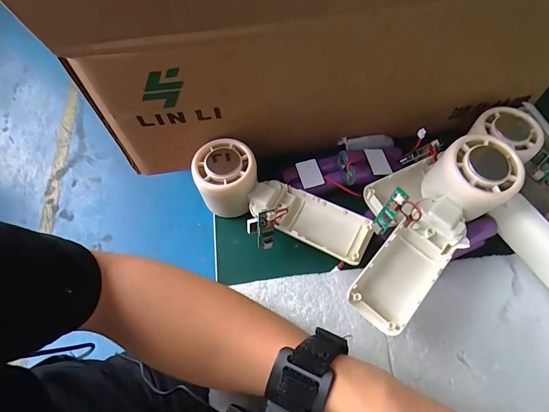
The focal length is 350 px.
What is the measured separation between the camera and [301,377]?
20.1 centimetres

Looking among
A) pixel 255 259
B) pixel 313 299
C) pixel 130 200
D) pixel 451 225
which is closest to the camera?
pixel 451 225

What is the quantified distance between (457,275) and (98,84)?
32.0 cm

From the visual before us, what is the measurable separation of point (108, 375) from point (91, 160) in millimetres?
1029

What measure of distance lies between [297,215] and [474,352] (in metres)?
0.175

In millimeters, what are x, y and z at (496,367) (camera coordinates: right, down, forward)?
(165, 120, 260)

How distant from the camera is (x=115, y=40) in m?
0.216

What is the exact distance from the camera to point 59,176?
1.245 m

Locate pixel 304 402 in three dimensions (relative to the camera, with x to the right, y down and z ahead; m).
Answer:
(0.017, 0.111, 0.197)

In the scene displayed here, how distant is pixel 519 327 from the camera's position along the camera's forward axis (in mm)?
272

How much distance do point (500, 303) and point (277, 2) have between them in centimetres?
27.8

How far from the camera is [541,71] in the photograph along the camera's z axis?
32.1 centimetres

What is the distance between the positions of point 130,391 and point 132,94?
1.118 feet

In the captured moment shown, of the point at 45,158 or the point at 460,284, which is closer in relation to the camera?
the point at 460,284

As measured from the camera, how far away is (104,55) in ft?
0.744

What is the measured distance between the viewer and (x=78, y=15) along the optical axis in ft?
0.510

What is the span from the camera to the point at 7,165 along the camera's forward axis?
1302 millimetres

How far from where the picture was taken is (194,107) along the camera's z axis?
281mm

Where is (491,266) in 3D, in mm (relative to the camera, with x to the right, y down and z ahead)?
(185, 52, 298)

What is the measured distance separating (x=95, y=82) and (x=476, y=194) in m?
0.287

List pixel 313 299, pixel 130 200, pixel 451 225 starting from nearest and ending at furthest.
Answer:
pixel 451 225
pixel 313 299
pixel 130 200

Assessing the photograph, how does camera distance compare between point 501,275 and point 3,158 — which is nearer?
point 501,275

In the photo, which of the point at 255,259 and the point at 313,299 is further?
the point at 255,259
